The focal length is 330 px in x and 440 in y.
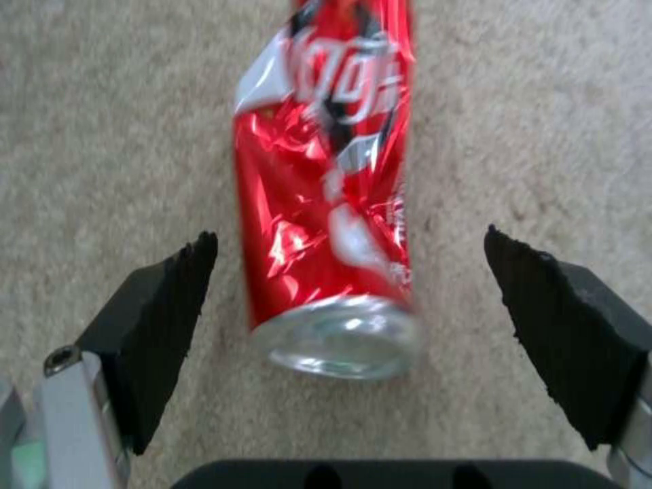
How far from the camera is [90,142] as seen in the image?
0.522 feet

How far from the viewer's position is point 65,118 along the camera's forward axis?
0.16 m

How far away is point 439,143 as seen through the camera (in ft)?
0.51

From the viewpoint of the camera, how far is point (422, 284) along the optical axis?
136 mm

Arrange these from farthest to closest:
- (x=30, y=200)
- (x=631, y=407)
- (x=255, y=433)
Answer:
(x=30, y=200)
(x=255, y=433)
(x=631, y=407)

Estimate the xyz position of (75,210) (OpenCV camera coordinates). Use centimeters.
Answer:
(-11.4, -1.2, 14.9)

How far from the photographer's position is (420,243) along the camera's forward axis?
0.464 ft

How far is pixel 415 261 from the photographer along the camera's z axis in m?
0.14

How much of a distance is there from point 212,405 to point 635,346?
12.4 centimetres

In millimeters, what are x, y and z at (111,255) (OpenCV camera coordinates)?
(-93, 3, 142)

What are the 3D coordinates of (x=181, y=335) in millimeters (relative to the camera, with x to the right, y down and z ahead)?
(-44, 20, 99)

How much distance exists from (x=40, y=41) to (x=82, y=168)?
0.239 ft

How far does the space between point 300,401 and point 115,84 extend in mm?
153

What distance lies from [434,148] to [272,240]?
0.287ft

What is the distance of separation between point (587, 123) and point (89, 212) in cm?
23.4

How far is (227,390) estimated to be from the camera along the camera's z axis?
0.12m

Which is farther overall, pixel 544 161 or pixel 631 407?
pixel 544 161

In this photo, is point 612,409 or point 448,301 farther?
point 448,301

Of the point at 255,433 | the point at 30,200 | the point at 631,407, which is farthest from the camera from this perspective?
the point at 30,200

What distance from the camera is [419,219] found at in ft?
0.47

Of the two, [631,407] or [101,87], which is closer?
[631,407]

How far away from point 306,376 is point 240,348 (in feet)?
0.09

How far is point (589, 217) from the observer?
143 mm
